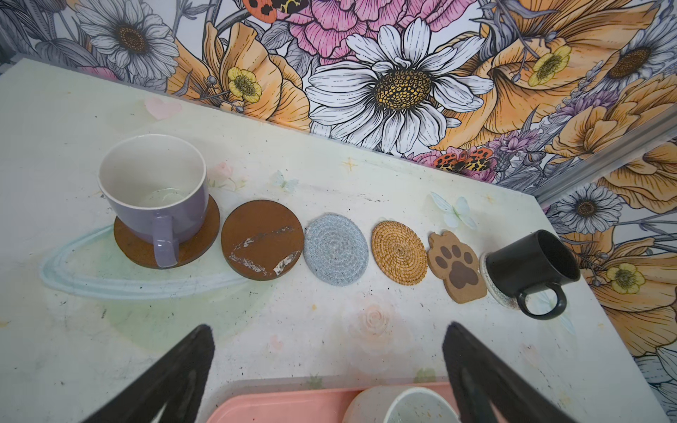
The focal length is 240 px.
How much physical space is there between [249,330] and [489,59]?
53.6 cm

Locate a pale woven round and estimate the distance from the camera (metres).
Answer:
(494, 293), 0.422 metres

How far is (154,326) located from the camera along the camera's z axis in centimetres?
24.2

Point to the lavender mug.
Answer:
[153, 197]

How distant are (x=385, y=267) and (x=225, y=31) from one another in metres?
0.42

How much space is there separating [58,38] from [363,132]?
1.713 ft

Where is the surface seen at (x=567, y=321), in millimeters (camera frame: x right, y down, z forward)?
(459, 212, 458)

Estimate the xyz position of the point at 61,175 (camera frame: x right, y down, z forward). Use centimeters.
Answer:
(-32.3, -3.1, 28.6)

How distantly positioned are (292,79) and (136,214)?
0.32m

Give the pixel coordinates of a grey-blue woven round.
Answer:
[335,249]

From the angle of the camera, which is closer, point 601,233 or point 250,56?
point 250,56

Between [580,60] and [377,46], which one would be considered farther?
[580,60]

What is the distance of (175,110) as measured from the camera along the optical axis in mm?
398

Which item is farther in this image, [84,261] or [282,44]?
[282,44]

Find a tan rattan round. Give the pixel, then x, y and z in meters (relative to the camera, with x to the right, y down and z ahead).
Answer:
(399,252), at (0.116, 0.076, 0.396)

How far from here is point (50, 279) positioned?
234 millimetres

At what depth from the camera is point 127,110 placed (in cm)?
36.6

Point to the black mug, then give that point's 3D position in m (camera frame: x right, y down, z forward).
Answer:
(531,263), at (0.320, 0.089, 0.378)

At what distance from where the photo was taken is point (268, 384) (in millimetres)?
250

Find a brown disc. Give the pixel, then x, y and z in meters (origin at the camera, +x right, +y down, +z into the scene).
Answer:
(139, 252), at (-0.210, 0.051, 0.263)

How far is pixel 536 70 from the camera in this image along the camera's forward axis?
1.394 ft

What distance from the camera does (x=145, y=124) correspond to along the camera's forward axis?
364 mm

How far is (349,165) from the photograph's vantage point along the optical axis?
47.6cm
